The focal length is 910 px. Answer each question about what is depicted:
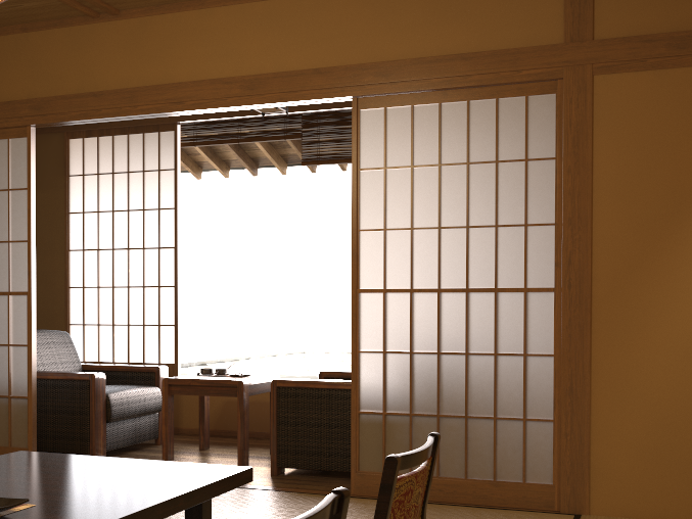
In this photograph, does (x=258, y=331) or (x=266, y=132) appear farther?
(x=258, y=331)

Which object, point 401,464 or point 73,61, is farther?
point 73,61

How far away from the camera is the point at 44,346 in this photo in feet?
19.2

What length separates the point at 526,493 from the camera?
161 inches

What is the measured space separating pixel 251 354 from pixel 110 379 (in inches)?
191

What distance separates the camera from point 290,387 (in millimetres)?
4860

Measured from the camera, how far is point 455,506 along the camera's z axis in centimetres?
414

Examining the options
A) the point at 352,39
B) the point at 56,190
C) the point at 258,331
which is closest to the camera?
the point at 352,39

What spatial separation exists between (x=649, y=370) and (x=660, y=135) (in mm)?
1009

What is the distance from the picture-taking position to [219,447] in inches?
230

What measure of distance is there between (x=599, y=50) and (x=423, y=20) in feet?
2.68

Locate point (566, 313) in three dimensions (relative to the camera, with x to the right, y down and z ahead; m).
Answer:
(0.98, 0.24, 4.06)

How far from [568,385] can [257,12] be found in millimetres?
2378

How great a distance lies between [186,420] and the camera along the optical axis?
257 inches

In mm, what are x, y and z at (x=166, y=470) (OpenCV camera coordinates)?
(-615, 721, 3031)

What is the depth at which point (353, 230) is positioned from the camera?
4.43 meters

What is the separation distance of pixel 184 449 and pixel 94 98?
229cm

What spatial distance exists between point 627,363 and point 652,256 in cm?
47

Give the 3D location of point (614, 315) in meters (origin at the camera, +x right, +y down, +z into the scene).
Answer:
(1.17, 0.25, 4.01)

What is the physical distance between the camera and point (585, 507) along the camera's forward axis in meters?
3.99

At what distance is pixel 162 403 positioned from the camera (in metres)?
5.33

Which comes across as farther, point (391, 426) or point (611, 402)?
point (391, 426)

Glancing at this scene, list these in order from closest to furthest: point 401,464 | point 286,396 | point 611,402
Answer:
point 401,464 < point 611,402 < point 286,396
